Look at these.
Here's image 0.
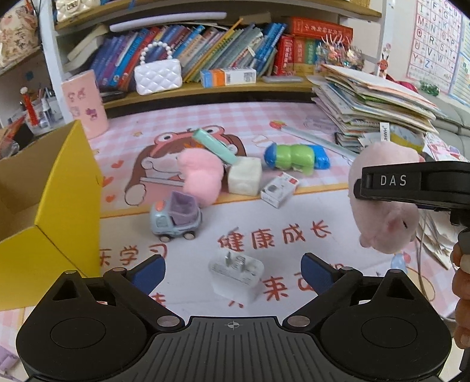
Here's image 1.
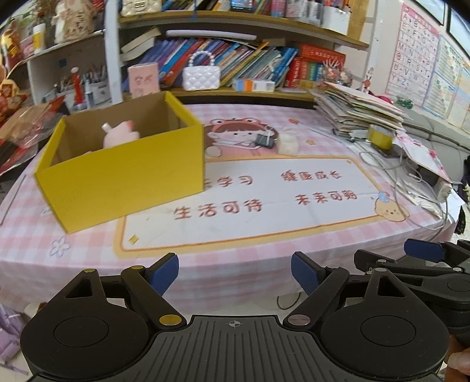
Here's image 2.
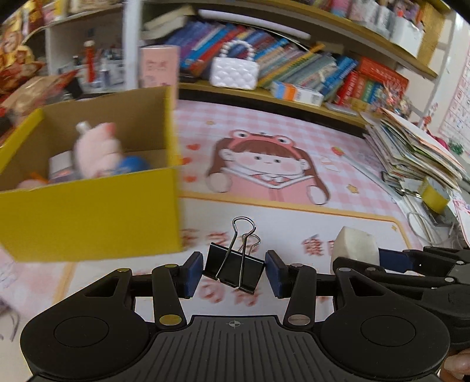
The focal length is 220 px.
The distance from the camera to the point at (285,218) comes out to 31 cm.
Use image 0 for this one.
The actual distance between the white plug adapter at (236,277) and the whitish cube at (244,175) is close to 16 cm.
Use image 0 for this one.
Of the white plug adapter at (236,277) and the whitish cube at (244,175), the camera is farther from the whitish cube.
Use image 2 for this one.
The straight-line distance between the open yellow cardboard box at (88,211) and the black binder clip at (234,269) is 13 cm.
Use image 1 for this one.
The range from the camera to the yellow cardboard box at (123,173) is 26 cm.
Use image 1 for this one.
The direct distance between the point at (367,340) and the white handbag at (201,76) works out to 79 cm.
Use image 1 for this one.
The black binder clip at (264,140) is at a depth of 50 cm.
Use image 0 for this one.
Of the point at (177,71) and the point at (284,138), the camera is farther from the point at (177,71).
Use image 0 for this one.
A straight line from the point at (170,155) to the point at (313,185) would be 25 cm long.
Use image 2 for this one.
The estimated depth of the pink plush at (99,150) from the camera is 24 cm.
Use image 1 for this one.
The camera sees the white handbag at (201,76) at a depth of 66 cm.
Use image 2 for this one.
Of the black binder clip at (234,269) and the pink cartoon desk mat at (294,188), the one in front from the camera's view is the black binder clip.
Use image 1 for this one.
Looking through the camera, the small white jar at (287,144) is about 47 cm away.
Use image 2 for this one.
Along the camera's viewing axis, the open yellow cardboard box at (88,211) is 16 cm out.
